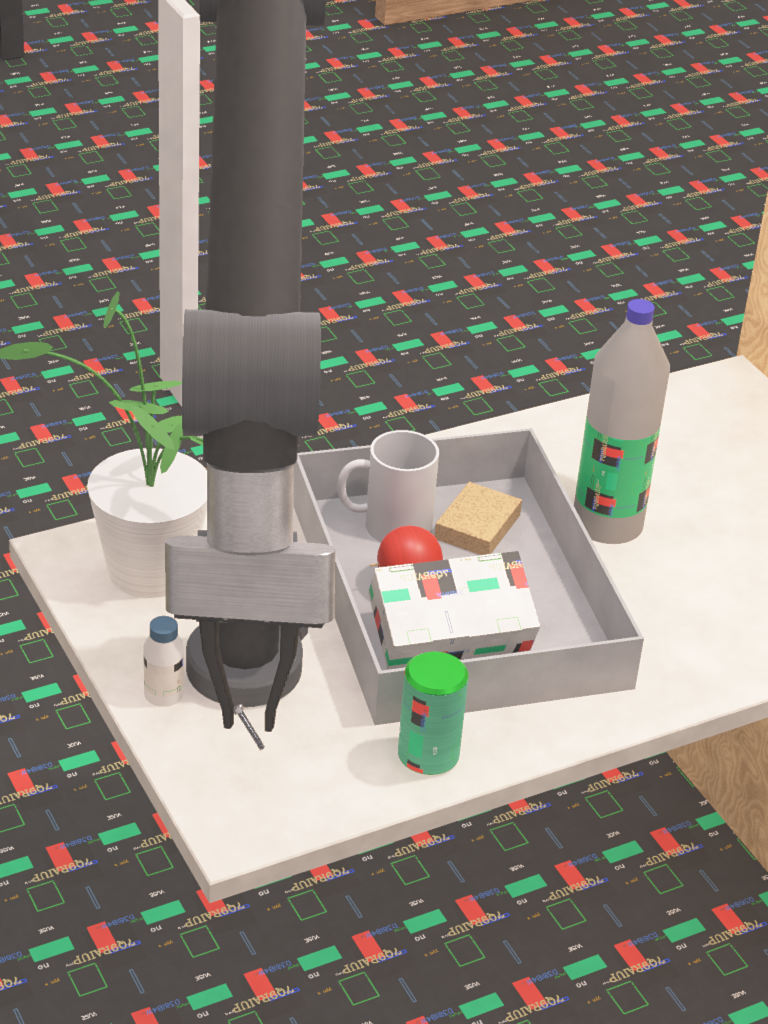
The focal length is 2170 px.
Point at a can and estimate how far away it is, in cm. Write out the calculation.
Position in the image: (432, 712)
Endpoints: (427, 774), (438, 652)
Size in the image = sqrt((438 - 427)**2 + (774 - 652)**2) = 122 px
True size ~ 13.3 cm
Depth = focal length * true size / size in the image = 2170 * 13.3 / 122 = 236.6 cm
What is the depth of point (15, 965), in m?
3.01
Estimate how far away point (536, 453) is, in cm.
265.5
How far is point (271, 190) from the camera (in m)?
1.74
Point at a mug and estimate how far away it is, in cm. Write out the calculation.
Position in the image: (396, 483)
Endpoints: (381, 540), (391, 431)
Size in the image = sqrt((391 - 381)**2 + (540 - 431)**2) = 109 px
True size ~ 13.1 cm
Depth = focal length * true size / size in the image = 2170 * 13.1 / 109 = 260.8 cm
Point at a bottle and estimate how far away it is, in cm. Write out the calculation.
Position in the image: (163, 663)
Endpoints: (144, 661), (183, 661)
Size in the image = 183 - 144 = 39 px
True size ~ 4.1 cm
Depth = focal length * true size / size in the image = 2170 * 4.1 / 39 = 228.1 cm
